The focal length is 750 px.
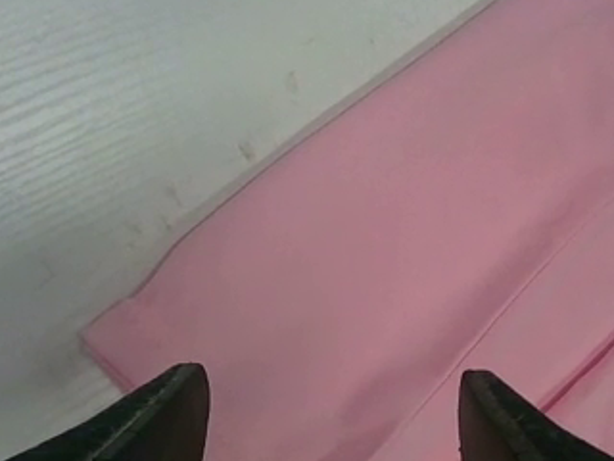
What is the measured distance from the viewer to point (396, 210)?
0.285 metres

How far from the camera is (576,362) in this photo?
32.1cm

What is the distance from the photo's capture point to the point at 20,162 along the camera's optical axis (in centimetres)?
23.6

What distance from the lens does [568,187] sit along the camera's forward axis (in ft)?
1.039

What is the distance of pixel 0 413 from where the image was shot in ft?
0.764

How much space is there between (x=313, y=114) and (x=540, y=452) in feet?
0.634

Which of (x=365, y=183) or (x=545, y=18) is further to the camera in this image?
(x=545, y=18)

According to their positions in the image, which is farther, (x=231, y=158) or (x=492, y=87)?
(x=492, y=87)

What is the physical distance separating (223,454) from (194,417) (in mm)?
122

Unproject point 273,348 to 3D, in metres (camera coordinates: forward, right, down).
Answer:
(0.266, -0.012, 0.042)

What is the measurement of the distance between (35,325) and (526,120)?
20.3 cm

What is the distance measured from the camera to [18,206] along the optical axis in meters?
0.236

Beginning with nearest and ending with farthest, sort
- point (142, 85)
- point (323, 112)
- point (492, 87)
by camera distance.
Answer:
point (142, 85), point (323, 112), point (492, 87)

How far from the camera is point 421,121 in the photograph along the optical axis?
0.289 metres

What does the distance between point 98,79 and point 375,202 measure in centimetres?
10.4

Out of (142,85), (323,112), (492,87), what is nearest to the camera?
(142,85)

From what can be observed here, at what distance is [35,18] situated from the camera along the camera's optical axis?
23.8 centimetres

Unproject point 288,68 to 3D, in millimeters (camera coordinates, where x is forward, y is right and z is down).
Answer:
(269, -6, -56)

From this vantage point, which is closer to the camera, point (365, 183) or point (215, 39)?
point (215, 39)

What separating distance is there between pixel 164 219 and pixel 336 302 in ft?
0.227

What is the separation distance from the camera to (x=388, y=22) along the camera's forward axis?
28.4 cm

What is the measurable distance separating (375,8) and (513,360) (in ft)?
0.493

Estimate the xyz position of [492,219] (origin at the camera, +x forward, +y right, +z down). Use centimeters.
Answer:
(30.2, 7.5, -0.4)
